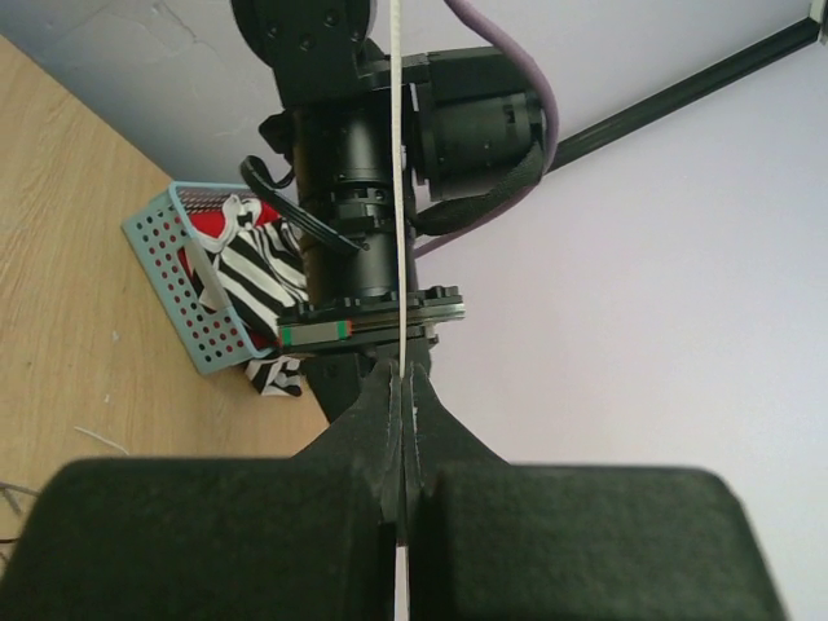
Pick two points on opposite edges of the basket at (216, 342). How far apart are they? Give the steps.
Physical size ≈ 21.3 cm
Opposite edges: (183, 182), (209, 372)
Size in pixels = √((209 − 183)² + (372 − 182)²) = 192 px
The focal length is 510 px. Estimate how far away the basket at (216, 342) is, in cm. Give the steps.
Depth = focal length × physical size ÷ size in pixels = 510 × 21.3 ÷ 192 = 56.6 cm
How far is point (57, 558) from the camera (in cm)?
3.0
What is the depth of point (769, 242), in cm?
69.9
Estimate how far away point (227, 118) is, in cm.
70.5
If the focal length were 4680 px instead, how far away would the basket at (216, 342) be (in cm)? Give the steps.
Depth = focal length × physical size ÷ size in pixels = 4680 × 21.3 ÷ 192 = 519.2 cm
